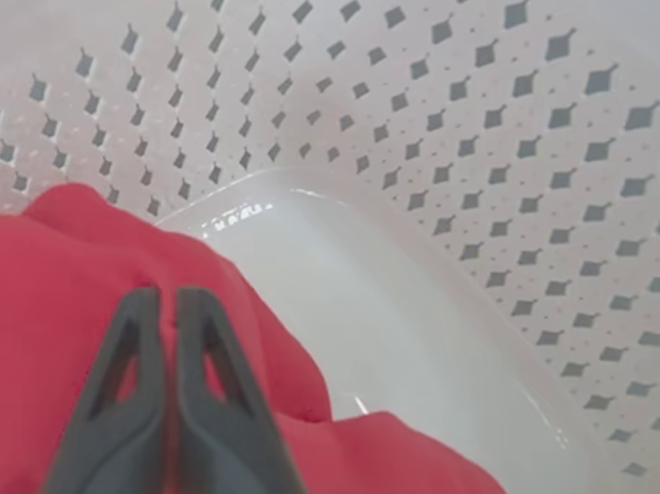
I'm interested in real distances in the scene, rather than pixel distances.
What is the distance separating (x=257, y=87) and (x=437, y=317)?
9.6cm

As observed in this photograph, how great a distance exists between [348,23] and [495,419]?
0.13 metres

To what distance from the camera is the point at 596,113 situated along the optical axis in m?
0.17

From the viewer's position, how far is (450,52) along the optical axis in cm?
18.0

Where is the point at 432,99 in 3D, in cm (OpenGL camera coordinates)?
(2.7, 3.9, -19.5)

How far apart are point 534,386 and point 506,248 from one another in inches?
1.87

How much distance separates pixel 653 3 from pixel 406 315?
13.0cm

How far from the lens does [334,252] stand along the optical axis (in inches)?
10.04

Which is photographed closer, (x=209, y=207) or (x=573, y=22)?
(x=573, y=22)

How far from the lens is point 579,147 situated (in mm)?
176

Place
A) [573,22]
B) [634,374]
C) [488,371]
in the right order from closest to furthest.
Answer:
1. [573,22]
2. [634,374]
3. [488,371]

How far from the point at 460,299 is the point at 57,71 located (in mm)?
142

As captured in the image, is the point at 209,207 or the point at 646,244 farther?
the point at 209,207

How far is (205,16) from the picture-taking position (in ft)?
0.57

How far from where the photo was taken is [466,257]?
225 millimetres

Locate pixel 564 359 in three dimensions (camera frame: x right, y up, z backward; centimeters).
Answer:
(6.5, -3.2, -21.8)

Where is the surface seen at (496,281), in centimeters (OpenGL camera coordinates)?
(4.8, -1.0, -22.2)

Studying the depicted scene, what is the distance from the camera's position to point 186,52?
18.2 cm

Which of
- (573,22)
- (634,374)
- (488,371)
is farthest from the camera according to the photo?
(488,371)

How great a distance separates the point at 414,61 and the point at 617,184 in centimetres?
5.6

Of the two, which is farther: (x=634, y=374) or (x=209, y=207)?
(x=209, y=207)

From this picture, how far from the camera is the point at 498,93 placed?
18.1cm

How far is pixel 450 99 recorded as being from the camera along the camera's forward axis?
19.1 cm
